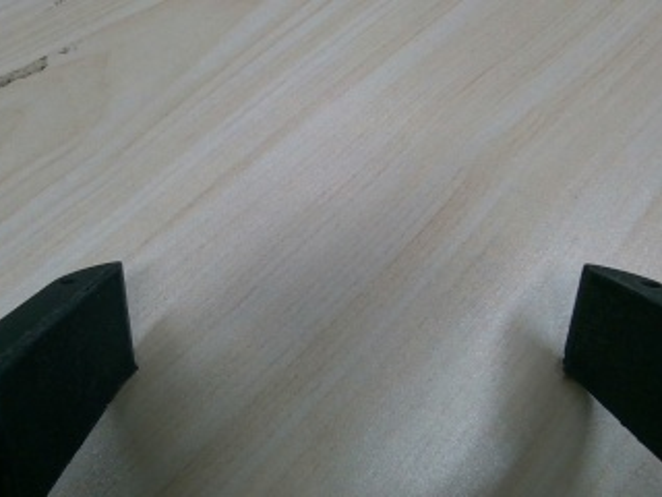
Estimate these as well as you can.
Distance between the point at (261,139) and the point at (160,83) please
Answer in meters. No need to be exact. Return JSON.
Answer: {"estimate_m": 0.04}
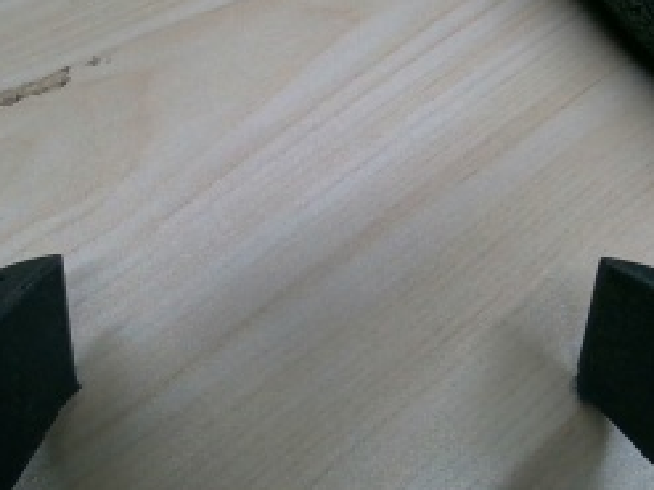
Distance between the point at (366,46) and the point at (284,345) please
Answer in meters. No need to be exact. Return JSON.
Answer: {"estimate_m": 0.08}
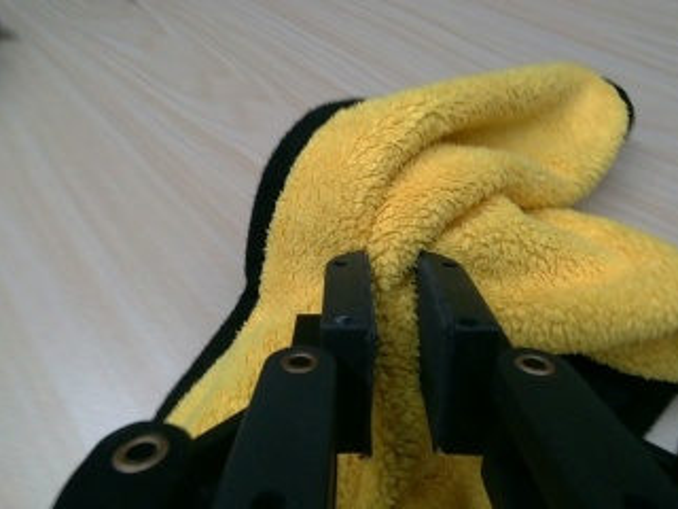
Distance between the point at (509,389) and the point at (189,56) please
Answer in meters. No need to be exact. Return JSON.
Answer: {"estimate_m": 0.29}
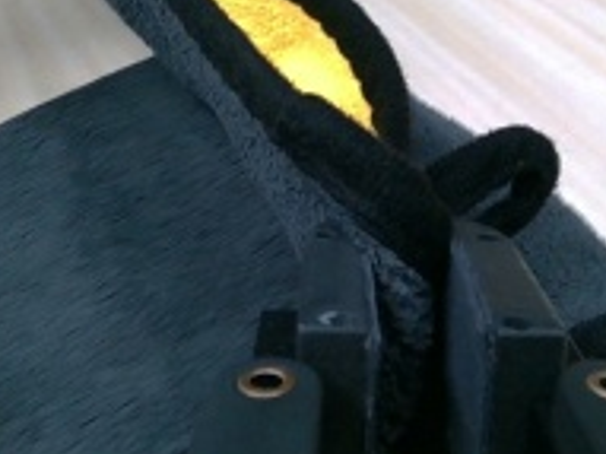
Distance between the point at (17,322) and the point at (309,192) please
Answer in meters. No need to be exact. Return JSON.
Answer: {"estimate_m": 0.12}
